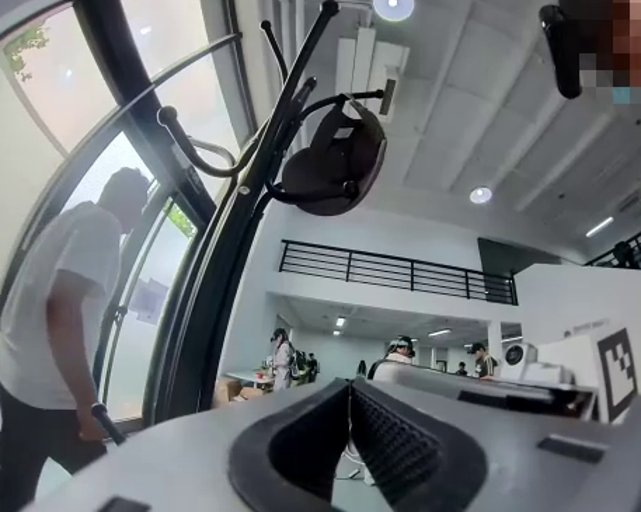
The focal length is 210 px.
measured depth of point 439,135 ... 4.09 metres
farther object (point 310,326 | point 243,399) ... point 310,326
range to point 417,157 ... 4.75 metres
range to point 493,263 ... 4.68 metres
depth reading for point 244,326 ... 3.31 metres
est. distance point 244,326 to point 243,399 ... 1.24 metres
